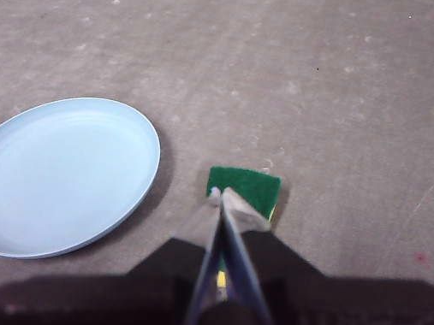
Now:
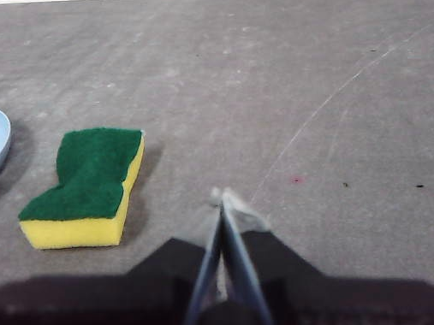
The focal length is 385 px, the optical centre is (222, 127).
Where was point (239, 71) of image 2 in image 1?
[362, 101]
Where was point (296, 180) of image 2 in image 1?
[420, 258]
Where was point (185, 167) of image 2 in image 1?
[313, 215]
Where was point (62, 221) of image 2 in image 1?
hidden
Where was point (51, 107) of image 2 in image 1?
[183, 110]
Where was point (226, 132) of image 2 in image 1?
[351, 182]
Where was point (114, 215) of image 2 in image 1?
hidden
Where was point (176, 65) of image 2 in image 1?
[297, 78]
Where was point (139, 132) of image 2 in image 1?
[277, 179]
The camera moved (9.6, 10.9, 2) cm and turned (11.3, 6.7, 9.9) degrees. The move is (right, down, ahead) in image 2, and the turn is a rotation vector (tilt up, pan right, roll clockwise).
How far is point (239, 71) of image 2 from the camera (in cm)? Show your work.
Same point in image 1: (362, 101)
Lens distortion: small
With the camera's turn undone = (362, 101) rotated by (-11.3, -6.7, -9.9) degrees = (313, 157)
Disparity in y = 157 - 71 = 86 px
Pixels from centre = 157 - 127 = 30 px
Depth = (focal length * move down - pixels from centre * move ahead) / disparity = (385 * 10.9 - 30 * 2) / 86 = (4196.5 - 60) / 86 = 4136.5 / 86 = 48.1 cm
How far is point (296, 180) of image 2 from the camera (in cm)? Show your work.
Same point in image 1: (420, 258)
Lens distortion: small
With the camera's turn undone = (420, 258) rotated by (-11.3, -6.7, -9.9) degrees = (405, 305)
Disparity in y = 305 - 180 = 125 px
Pixels from centre = 305 - 127 = 178 px
Depth = (focal length * move down - pixels from centre * move ahead) / disparity = (385 * 10.9 - 178 * 2) / 125 = (4196.5 - 356) / 125 = 3840.5 / 125 = 30.7 cm
